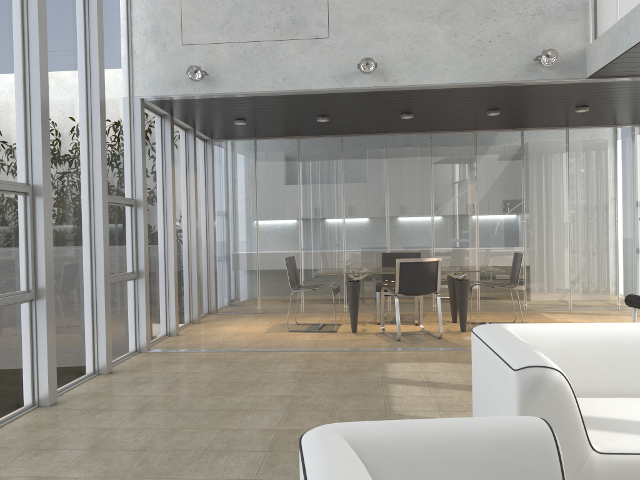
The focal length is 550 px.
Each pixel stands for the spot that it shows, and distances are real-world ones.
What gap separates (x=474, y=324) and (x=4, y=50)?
5845mm

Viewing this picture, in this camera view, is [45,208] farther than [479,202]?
No

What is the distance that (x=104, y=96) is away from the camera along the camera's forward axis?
5.01 m

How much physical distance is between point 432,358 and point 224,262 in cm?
425

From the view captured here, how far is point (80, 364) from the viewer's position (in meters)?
4.72

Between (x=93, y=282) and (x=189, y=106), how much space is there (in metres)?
2.40

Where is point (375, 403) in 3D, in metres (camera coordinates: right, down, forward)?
(0.40, 1.17, 3.96)

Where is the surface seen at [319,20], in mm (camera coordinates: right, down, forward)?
(-3, -2247, 5669)

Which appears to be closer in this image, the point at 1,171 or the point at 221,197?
the point at 1,171

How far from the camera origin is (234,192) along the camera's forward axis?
8563 mm

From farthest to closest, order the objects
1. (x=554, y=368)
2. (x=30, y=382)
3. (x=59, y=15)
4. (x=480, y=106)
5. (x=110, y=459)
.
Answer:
(x=480, y=106) → (x=59, y=15) → (x=30, y=382) → (x=110, y=459) → (x=554, y=368)

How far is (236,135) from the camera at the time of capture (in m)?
8.21

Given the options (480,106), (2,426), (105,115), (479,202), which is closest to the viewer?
(2,426)

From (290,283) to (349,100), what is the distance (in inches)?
92.1

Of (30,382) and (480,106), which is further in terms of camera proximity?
(480,106)

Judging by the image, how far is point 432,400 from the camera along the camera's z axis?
3.99 meters

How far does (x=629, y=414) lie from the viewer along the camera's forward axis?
2.48 m

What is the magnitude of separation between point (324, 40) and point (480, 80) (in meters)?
1.62

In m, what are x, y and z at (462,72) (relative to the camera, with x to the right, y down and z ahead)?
(1.43, -1.68, 5.56)

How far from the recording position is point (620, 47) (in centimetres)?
474

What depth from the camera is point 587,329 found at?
113 inches

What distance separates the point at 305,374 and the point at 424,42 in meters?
3.46

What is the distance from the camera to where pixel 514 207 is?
26.9ft
